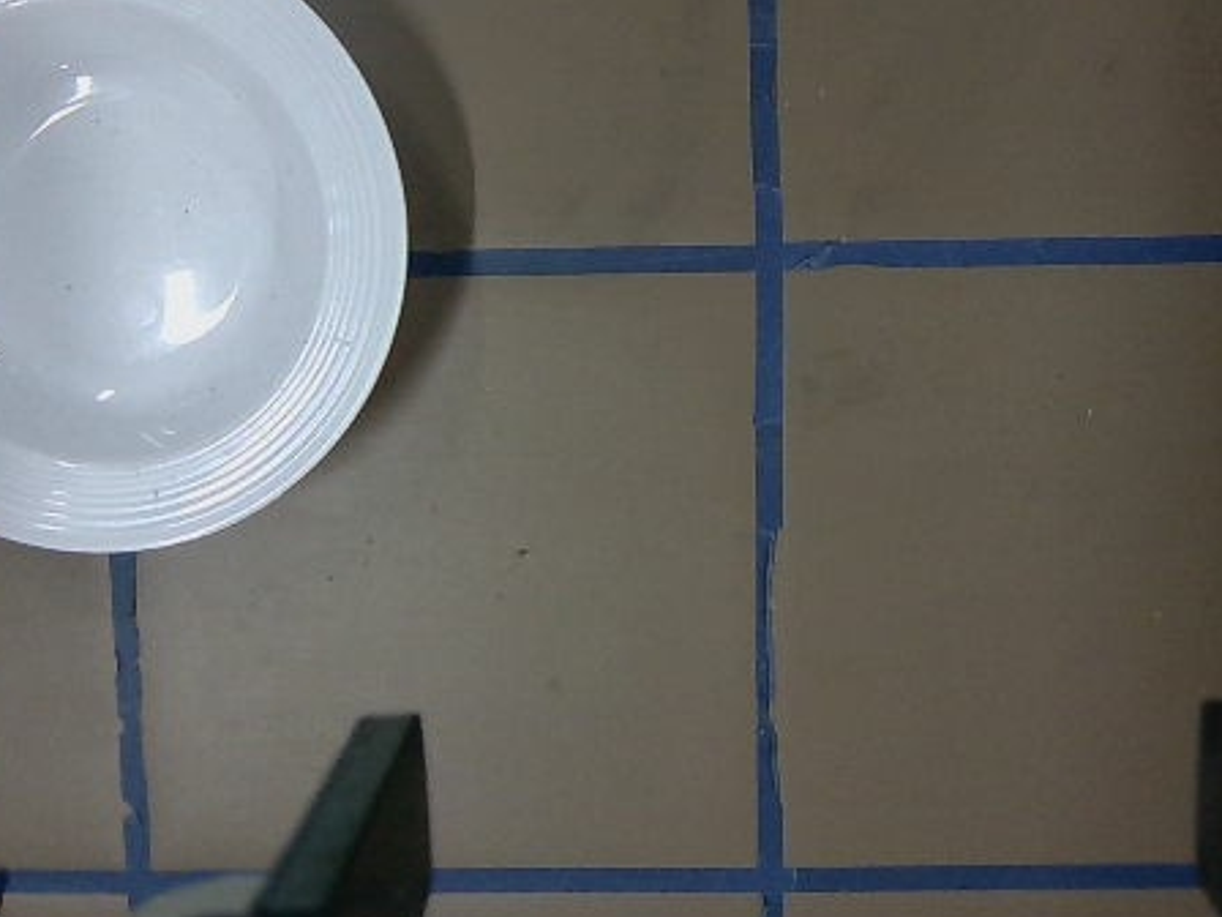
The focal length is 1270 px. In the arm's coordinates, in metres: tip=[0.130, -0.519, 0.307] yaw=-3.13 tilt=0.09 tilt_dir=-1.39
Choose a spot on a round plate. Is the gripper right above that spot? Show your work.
Round plate: at (118, 211)
Going straight down, the gripper lands at: (759, 417)
Error right in the picture ≈ -0.233 m
Error up in the picture ≈ 0.083 m
Picture right, in the arm's axes = (cos(yaw), sin(yaw)) = (cos(-3.13), sin(-3.13)) = (-1.000, -0.012)
Picture up, in the arm's axes = (-sin(yaw), cos(yaw)) = (0.012, -1.000)
Move = error right × picture right + error up × picture up = -0.233 × (-1.000, -0.012) + 0.083 × (0.012, -1.000) = (0.234, -0.080) m
Goal = tip + move = (0.130, -0.519) + (0.234, -0.080) = (0.364, -0.599) m
Distance to move = √(0.234² + (-0.080)²) = 0.247 m
Lined up (within 0.02 m)? 0.247 ≥ 0.02, so no
